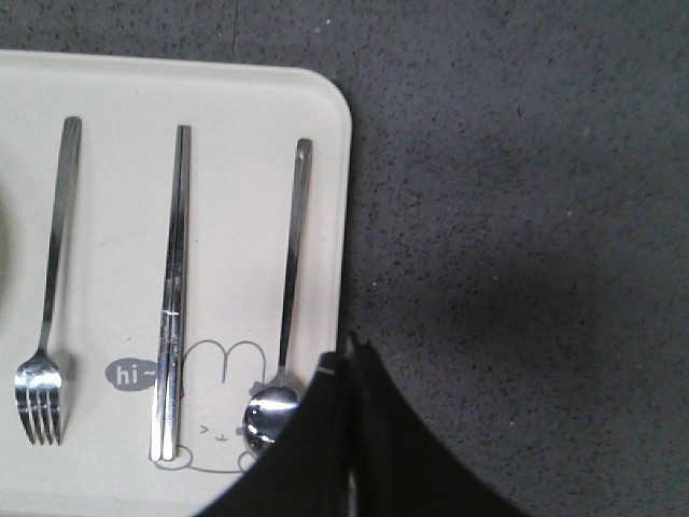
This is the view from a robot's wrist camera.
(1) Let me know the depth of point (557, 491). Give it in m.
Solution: Close to 0.292 meters.
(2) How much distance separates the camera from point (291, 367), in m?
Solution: About 0.300 meters.
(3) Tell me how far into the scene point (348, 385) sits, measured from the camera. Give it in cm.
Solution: About 9.7 centimeters.
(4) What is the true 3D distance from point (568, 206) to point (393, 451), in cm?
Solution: My estimate is 27.6 centimeters.
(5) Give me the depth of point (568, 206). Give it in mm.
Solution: The camera is 314 millimeters from point (568, 206).
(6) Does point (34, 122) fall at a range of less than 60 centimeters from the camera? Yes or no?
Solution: yes
